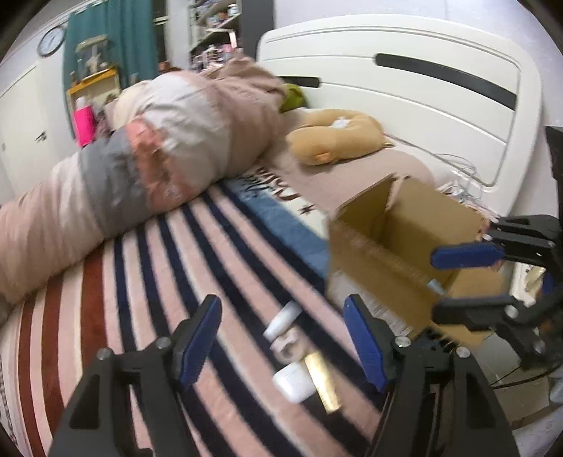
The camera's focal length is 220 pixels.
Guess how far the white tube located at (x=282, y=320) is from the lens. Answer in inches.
11.8 inches
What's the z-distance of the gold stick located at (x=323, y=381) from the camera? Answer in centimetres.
22.8 centimetres
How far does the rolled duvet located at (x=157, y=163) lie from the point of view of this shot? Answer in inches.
18.9 inches
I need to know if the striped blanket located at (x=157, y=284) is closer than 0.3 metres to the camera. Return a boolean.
False
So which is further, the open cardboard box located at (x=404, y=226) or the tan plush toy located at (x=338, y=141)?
The tan plush toy
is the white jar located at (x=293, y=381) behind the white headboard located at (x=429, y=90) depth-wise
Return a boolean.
False
